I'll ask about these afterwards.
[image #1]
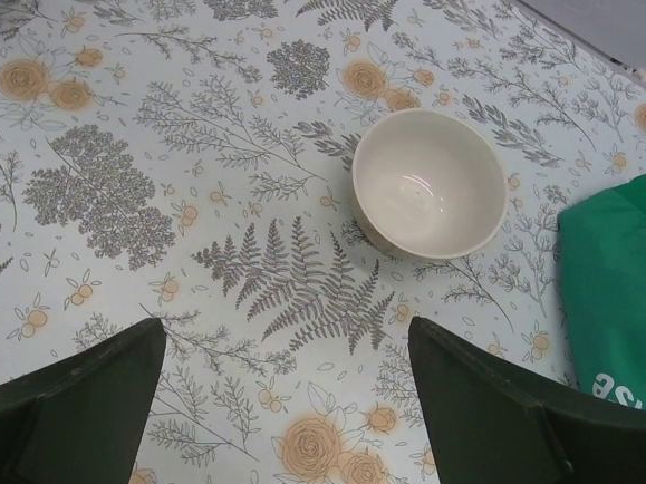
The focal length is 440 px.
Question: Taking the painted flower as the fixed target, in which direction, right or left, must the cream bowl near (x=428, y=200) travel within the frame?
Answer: Left.

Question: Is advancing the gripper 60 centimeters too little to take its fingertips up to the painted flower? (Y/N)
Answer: N.

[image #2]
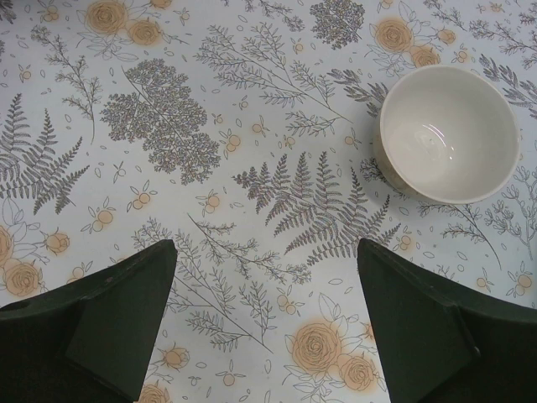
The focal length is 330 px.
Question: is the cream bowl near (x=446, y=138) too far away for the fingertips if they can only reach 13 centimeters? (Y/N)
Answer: Y.

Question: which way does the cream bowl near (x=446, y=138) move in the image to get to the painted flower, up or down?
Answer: Up.

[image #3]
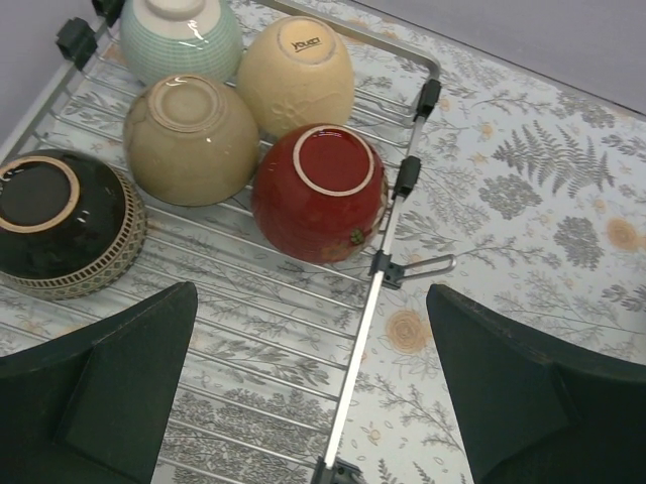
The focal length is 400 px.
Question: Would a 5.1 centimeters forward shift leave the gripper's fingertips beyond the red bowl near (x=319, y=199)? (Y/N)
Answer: N.

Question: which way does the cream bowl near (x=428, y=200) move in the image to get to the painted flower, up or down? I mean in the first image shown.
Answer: Up.

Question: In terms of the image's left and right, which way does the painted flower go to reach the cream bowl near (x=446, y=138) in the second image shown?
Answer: Right.

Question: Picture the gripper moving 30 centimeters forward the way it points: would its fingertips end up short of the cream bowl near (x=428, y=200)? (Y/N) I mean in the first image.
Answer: N.

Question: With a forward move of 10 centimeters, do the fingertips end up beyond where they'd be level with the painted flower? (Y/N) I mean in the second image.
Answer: N.

